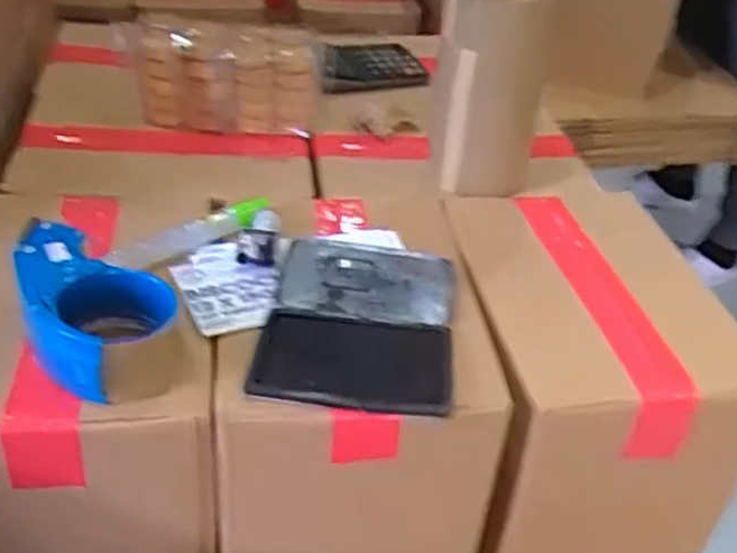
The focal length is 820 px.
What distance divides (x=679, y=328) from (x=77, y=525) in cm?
50.0

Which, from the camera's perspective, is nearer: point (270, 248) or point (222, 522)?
point (222, 522)

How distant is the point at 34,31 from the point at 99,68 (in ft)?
0.461

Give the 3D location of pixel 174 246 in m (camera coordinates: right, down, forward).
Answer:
(-0.156, -0.024, 0.668)

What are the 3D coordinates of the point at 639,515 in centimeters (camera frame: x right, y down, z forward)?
(22.8, 20.1, 68.6)

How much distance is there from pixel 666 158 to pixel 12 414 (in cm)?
130.3

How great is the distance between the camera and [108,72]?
934 mm

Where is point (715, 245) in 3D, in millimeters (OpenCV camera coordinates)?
(759, -69, 1799)

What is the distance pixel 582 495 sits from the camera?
0.662 metres

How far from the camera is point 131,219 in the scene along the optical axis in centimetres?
75.6

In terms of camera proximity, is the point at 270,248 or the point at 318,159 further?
the point at 318,159

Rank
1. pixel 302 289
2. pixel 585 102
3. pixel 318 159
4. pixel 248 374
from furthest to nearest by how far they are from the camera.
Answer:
1. pixel 585 102
2. pixel 318 159
3. pixel 302 289
4. pixel 248 374

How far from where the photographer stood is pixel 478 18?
0.735 m

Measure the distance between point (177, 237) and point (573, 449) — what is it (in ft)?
1.153

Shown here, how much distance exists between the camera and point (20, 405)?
21.03 inches

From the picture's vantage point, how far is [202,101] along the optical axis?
32.68 inches

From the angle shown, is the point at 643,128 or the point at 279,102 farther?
the point at 643,128

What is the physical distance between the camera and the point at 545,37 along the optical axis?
0.781m

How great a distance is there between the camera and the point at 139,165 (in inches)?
31.36

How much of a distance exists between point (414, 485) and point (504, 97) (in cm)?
45.5

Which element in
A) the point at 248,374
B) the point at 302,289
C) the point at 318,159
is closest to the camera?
the point at 248,374

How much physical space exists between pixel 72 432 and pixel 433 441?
244mm

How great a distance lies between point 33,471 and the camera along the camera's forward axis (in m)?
0.546
